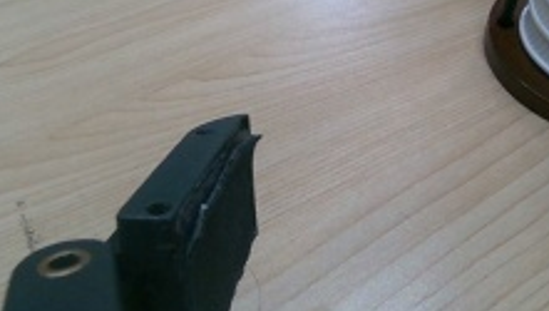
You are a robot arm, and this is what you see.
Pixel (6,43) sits 28 cm from the camera.
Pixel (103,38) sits 28 cm from the camera.
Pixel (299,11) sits 28 cm from the camera.
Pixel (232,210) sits 9 cm from the camera.
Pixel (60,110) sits 25 cm from the camera.
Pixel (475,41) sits 26 cm from the camera.
